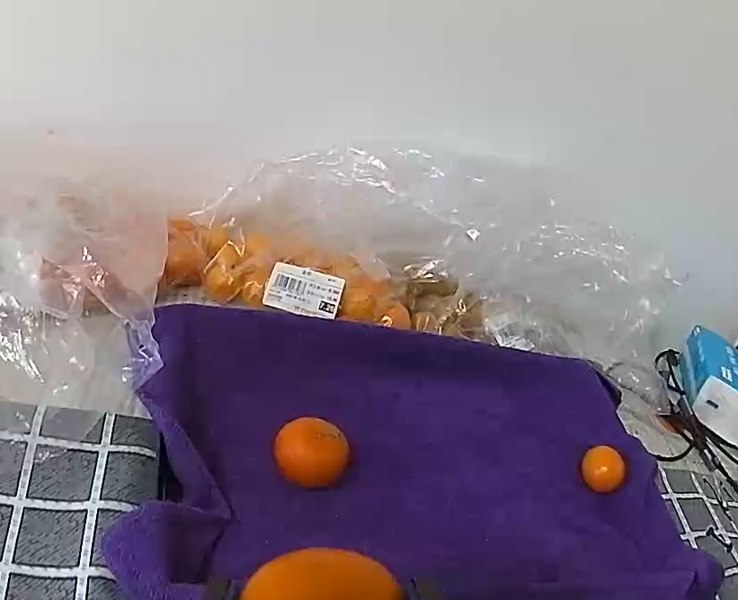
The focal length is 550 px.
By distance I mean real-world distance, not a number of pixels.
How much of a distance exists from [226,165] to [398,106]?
15.8cm

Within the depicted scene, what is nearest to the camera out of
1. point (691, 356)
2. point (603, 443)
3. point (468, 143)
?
point (603, 443)

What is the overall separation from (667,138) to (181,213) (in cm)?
48.7

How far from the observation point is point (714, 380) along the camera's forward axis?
1.645 feet

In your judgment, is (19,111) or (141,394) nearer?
(141,394)

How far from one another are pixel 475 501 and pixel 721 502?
28.3 centimetres

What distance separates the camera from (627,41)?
458mm

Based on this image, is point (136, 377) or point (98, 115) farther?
point (98, 115)

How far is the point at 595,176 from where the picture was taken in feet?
1.732

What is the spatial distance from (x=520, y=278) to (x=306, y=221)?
7.58 inches

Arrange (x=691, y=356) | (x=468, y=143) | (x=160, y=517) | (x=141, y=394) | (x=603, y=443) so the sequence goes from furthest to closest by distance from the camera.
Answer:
(x=691, y=356), (x=468, y=143), (x=603, y=443), (x=141, y=394), (x=160, y=517)

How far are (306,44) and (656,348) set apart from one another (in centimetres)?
52.6

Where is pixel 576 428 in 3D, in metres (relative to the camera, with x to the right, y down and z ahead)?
(0.166, 0.094, 0.410)

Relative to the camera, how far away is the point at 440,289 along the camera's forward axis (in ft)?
1.553

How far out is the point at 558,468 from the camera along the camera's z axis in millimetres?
372

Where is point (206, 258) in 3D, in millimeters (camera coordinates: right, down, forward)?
(-127, -37, 429)

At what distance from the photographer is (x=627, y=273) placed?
0.480 m

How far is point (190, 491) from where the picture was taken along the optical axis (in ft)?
0.815

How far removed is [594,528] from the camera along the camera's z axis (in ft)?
1.073

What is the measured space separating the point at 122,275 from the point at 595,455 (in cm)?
34.8

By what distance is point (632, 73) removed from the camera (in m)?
0.475

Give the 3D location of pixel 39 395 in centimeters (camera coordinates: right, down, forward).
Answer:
(-19.2, 4.6, 27.9)
